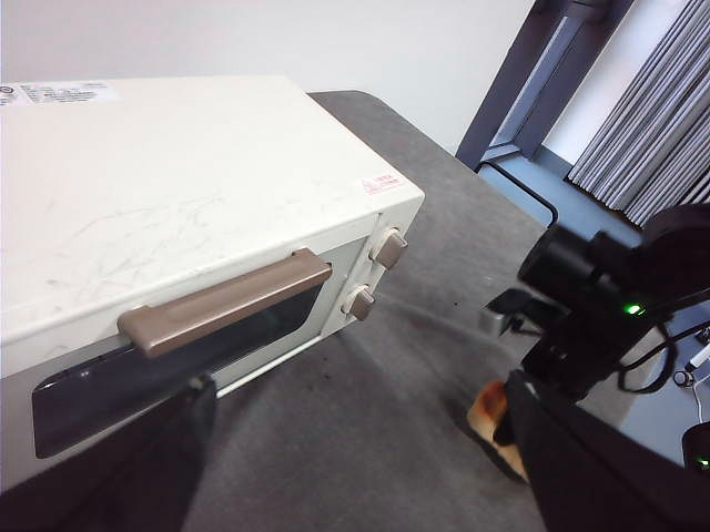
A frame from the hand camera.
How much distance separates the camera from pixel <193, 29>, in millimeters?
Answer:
Its depth is about 761 mm.
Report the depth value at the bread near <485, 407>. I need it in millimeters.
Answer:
That's 508 mm.
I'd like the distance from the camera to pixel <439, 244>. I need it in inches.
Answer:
Somewhere near 31.1 in.
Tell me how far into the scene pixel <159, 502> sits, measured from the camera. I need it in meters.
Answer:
Pixel <159, 502> sits about 0.094 m away.
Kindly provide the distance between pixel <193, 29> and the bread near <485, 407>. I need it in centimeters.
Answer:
It comes to 67.6 cm.
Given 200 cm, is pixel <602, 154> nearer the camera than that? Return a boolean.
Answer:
false
